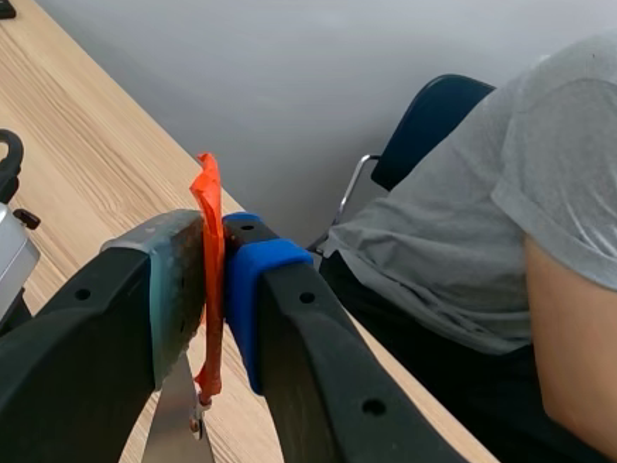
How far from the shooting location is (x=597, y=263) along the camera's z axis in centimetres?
56.7

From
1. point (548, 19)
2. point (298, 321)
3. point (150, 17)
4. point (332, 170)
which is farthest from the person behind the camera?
point (332, 170)

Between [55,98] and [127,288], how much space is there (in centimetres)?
61.5

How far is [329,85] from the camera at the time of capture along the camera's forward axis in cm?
96.7

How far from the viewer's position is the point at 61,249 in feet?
1.610

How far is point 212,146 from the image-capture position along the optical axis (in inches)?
40.69

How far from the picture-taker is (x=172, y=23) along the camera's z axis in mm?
857

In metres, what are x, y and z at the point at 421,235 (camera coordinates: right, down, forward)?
(0.158, 0.005, 0.797)

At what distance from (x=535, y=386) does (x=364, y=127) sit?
52.0 centimetres

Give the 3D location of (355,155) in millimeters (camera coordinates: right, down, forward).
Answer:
(89, -147, 1082)

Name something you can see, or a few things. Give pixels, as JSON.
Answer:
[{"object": "orange-red strip", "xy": [213, 283]}]

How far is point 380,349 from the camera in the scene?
564mm

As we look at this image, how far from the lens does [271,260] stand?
0.333 feet

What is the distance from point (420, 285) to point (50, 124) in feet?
1.726

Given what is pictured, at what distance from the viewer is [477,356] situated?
0.824m

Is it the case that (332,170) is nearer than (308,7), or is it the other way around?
(308,7)

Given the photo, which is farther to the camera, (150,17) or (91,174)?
(150,17)

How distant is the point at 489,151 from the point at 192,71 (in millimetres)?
500
